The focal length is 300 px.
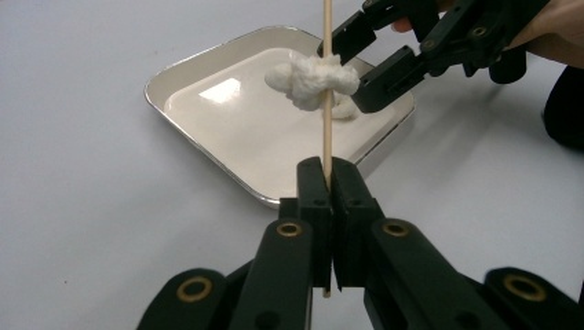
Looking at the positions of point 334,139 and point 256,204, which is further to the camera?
point 334,139

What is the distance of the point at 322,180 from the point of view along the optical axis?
8.8 centimetres

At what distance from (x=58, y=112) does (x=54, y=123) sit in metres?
0.01

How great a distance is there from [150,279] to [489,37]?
19.4 cm

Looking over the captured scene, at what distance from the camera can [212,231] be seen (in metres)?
0.16

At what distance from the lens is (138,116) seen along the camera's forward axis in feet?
0.68

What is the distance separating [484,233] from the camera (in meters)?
0.17

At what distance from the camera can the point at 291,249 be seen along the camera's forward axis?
6.3cm

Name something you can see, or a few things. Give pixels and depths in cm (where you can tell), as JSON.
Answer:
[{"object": "thin wooden skewer", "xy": [327, 103]}, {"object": "tray", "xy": [207, 131], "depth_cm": 20.1}]

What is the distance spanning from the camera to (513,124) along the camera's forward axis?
234 mm

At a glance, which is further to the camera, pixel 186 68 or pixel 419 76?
pixel 186 68

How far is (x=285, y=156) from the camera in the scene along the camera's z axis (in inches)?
7.56

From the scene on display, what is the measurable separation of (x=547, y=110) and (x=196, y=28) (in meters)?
0.31

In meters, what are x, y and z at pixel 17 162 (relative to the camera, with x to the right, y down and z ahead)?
(-0.161, -0.001, 0.174)

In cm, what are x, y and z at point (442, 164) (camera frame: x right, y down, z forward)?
(10.1, -0.1, 20.0)

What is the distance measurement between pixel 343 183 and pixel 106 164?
157 millimetres

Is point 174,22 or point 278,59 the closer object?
point 278,59

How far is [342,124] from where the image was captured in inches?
8.47
